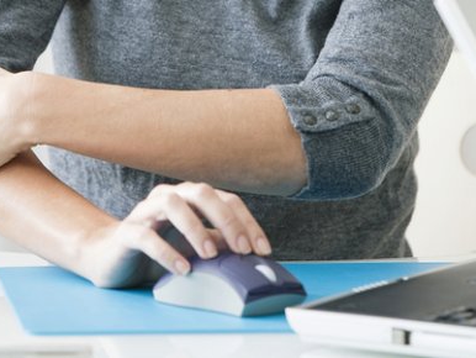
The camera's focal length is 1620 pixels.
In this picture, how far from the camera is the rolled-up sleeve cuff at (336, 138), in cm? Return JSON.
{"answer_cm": 136.2}

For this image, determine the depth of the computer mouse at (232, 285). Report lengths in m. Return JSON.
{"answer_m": 1.145}

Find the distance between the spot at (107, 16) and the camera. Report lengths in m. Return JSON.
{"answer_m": 1.563}

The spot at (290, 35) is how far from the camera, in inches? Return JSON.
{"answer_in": 60.7}

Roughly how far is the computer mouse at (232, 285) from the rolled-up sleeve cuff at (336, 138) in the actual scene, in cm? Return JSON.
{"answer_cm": 26.1}

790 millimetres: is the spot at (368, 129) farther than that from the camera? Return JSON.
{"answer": true}

